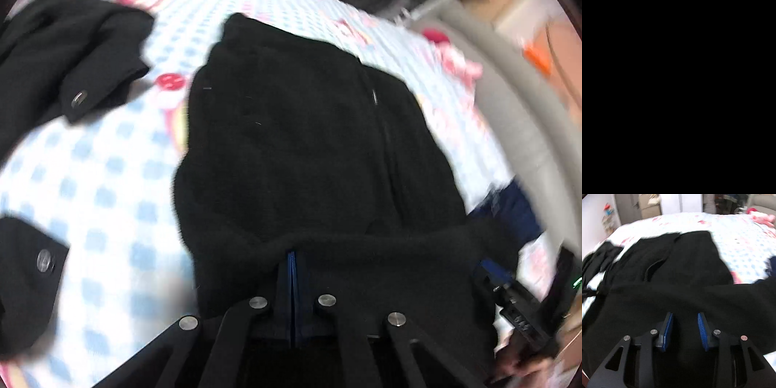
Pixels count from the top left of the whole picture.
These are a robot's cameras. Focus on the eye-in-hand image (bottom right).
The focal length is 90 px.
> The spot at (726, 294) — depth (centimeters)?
About 14.2cm.
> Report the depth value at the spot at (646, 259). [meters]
The camera is 0.271m from the spot at (646, 259).
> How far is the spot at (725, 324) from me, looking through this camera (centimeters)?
Roughly 11.7cm from the viewpoint.
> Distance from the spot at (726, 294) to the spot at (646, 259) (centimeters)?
About 25.0cm.
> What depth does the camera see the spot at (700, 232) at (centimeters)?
34.6cm or so.
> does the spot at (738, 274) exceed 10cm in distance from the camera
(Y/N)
Y
